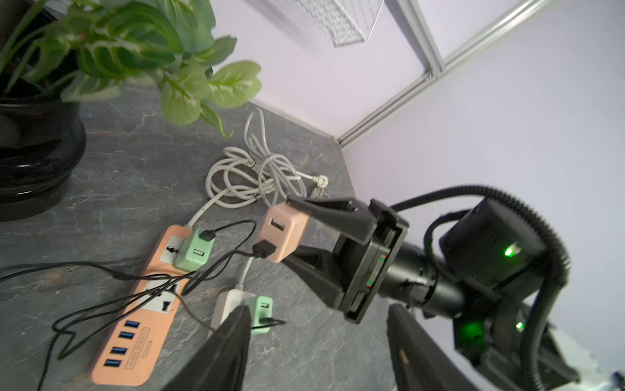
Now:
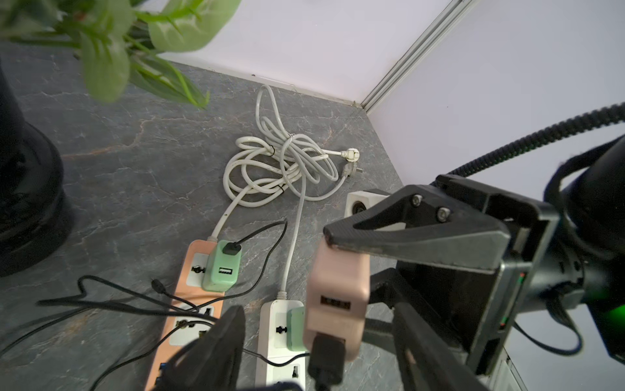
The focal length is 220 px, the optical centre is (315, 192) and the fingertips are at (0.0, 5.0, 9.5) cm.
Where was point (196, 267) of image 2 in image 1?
[170, 247]
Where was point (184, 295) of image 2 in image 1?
[157, 268]
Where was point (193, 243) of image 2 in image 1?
[171, 227]
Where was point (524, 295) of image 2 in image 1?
[385, 273]
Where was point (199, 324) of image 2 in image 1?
[165, 293]
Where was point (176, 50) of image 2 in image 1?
[217, 104]
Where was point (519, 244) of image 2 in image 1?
[388, 240]
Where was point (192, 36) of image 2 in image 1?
[228, 98]
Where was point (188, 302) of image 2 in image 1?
[162, 272]
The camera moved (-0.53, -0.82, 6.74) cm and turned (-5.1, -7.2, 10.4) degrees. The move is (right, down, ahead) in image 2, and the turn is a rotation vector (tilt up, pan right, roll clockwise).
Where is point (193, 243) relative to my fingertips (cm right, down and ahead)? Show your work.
Match in image 1: (171, 227)
Lens distortion: small
Corrected for the turn = (171, 227) rotated by (5.1, 7.2, -10.4) degrees = (215, 226)
Parallax in x = 215 - 193 = 22 px
Pixels from centre = 215 - 315 = -100 px
Depth = (focal length · move right - pixels from centre · move ahead) / parallax = (220 · (-0.53) - (-100) · 6.74) / 22 = (-116.6 - (-674)) / 22 = 557.4 / 22 = 25.3 cm
Right of the camera ≈ -14.0 cm
Down from the camera ≈ 5.5 cm
From the fingertips = (right, down, depth) - fingertips = (-14.0, 5.5, 25.3) - (0.0, 5.0, 9.5) = (-14.0, 0.5, 15.8) cm
Would the fingertips close on that exact spot? no
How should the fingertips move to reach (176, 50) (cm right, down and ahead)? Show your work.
Match in image 1: (217, 104)
Lens distortion: small
Corrected for the turn = (217, 104) rotated by (5.1, 7.2, -10.4) degrees = (230, 102)
Parallax in x = 230 - 176 = 54 px
Pixels from centre = 230 - 315 = -85 px
Depth = (focal length · move right - pixels from centre · move ahead) / parallax = (220 · (-0.53) - (-85) · 6.74) / 54 = (-116.6 - (-572.9)) / 54 = 456.3 / 54 = 8.5 cm
Right of the camera ≈ -5.4 cm
Down from the camera ≈ -5.1 cm
From the fingertips = (right, down, depth) - fingertips = (-5.4, -5.1, 8.5) - (0.0, 5.0, 9.5) = (-5.4, -10.1, -1.0) cm
Would the fingertips close on that exact spot? no
